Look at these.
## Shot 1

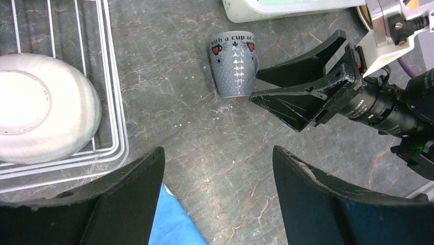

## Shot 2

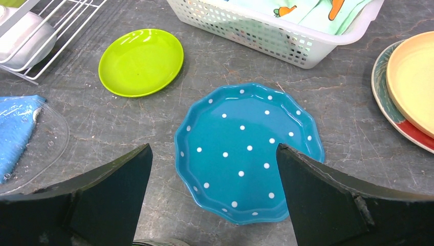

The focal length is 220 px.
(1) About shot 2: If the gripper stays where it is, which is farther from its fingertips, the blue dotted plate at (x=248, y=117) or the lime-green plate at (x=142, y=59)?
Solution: lime-green plate
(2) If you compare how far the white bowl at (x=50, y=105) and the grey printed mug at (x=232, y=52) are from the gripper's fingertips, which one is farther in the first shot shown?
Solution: grey printed mug
